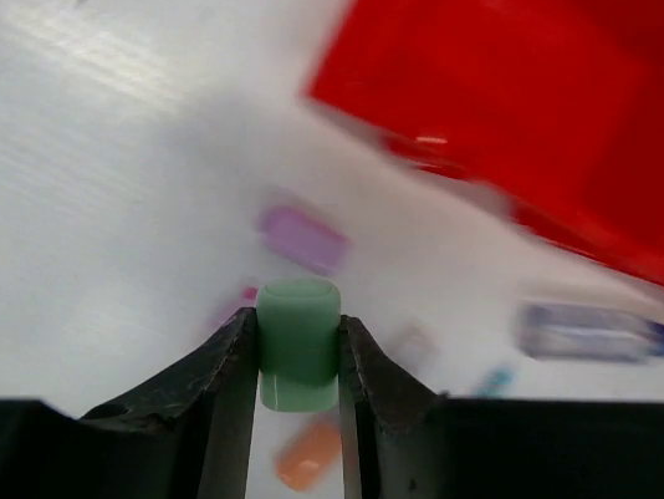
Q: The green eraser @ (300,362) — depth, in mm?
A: 136
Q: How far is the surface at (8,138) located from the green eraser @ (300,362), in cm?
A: 17
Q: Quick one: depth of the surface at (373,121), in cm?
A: 20
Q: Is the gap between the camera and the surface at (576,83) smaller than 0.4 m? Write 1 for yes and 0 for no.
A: 1
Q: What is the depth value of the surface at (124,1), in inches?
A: 8
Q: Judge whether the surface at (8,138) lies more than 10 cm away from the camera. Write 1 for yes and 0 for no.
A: 1
